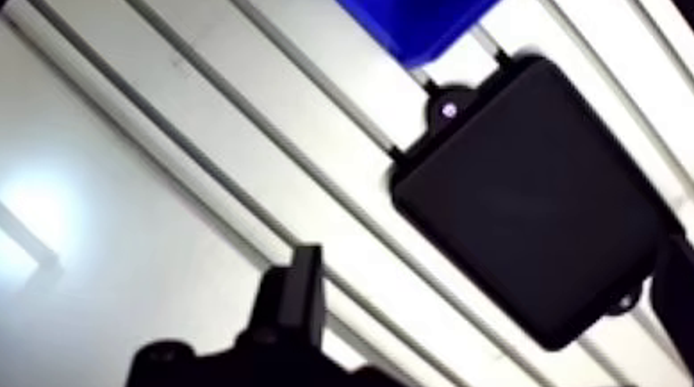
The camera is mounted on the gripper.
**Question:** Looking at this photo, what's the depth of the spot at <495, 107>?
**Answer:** 17.9 inches

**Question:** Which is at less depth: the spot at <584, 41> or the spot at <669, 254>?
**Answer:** the spot at <669, 254>

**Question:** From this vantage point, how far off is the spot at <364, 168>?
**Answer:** 19.0 inches

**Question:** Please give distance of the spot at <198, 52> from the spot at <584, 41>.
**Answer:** 10.5 inches

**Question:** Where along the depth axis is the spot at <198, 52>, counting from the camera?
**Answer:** 17.6 inches

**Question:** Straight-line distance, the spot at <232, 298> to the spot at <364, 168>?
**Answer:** 5.5 inches

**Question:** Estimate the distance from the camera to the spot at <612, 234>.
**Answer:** 19.6 inches

